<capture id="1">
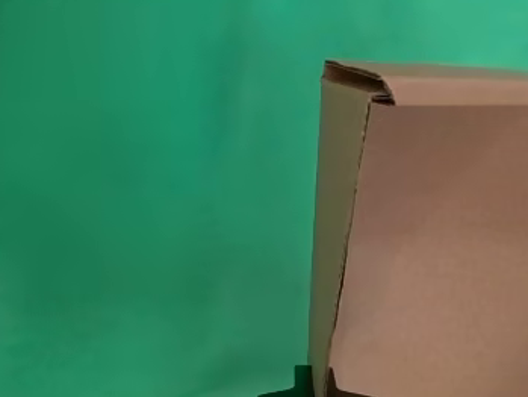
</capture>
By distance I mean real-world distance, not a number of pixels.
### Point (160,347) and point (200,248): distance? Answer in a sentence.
Point (200,248) lies at a distance from point (160,347) of about 0.045 m.

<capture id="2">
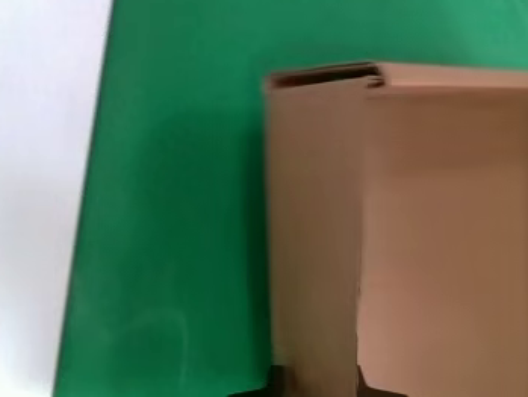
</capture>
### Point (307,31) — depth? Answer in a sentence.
The depth at point (307,31) is 0.247 m.

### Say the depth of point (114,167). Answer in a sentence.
Relative to the camera, point (114,167) sits at a depth of 0.202 m.

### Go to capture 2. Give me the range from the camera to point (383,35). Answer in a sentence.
Seen from the camera, point (383,35) lies at a depth of 0.272 m.

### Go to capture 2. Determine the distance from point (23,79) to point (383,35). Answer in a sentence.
As the crow flies, point (23,79) to point (383,35) is 0.160 m.

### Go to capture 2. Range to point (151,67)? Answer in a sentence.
By my estimate, point (151,67) is 0.209 m from the camera.

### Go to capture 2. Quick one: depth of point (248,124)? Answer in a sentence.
The z-distance from the camera to point (248,124) is 0.229 m.

